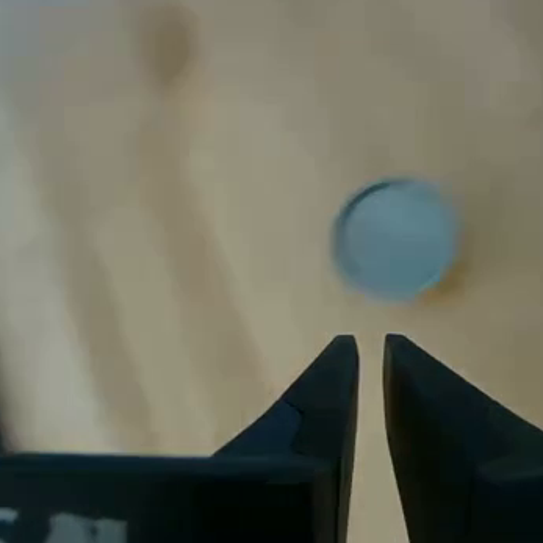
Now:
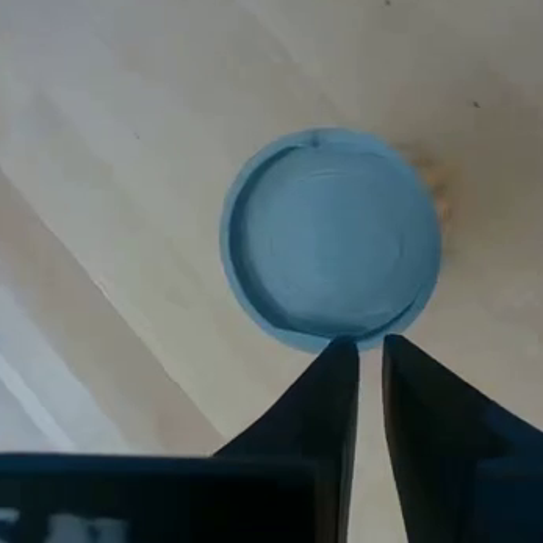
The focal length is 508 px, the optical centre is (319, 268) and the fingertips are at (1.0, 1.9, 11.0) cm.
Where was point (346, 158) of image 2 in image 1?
[412, 194]
